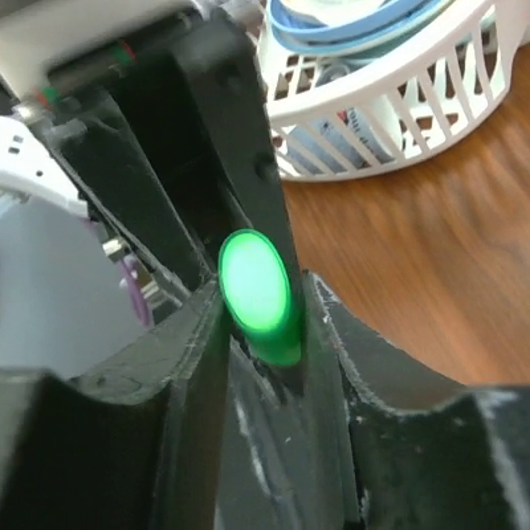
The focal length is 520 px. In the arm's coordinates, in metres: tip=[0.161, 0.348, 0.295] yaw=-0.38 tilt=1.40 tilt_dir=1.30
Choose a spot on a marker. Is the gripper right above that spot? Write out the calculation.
Marker: pixel (252, 272)
Going straight down, the gripper lands at: (262, 282)
Offset right in the image ≈ 0.010 m
Offset up in the image ≈ -0.007 m
Image right, in the arm's axes = (cos(yaw), sin(yaw)) = (cos(-0.38), sin(-0.38)) = (0.929, -0.371)
Image up, in the arm's axes = (-sin(yaw), cos(yaw)) = (0.371, 0.929)
Move = offset right · image right + offset up · image up = 0.010 · (0.929, -0.371) + (-0.007) · (0.371, 0.929) = (0.007, -0.010) m
New position = tip + move = (0.161, 0.348) + (0.007, -0.010) = (0.168, 0.338) m
Length of the move = √(0.007² + (-0.010)²) = 0.012 m
Lined up (within 0.02 m)? 0.012 < 0.02, so yes
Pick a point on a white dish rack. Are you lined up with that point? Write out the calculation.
White dish rack: pixel (408, 122)
Going straight down, the gripper lands at: (262, 282)
Offset right in the image ≈ 0.003 m
Offset up in the image ≈ 0.186 m
Image right, in the arm's axes = (cos(yaw), sin(yaw)) = (cos(-0.38), sin(-0.38)) = (0.929, -0.371)
Image up, in the arm's axes = (-sin(yaw), cos(yaw)) = (0.371, 0.929)
Move = offset right · image right + offset up · image up = 0.003 · (0.929, -0.371) + 0.186 · (0.371, 0.929) = (0.072, 0.172) m
New position = tip + move = (0.161, 0.348) + (0.072, 0.172) = (0.233, 0.520) m
Length of the move = √(0.072² + 0.172²) = 0.186 m
Lined up (within 0.02 m)? 0.186 ≥ 0.02, so no
